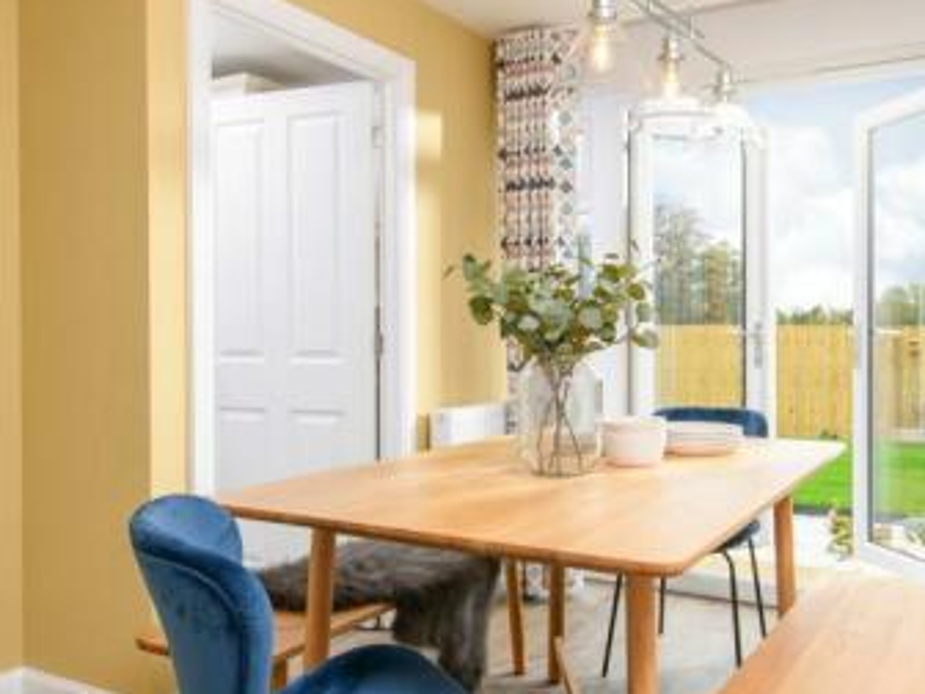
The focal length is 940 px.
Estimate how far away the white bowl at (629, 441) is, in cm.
224.8
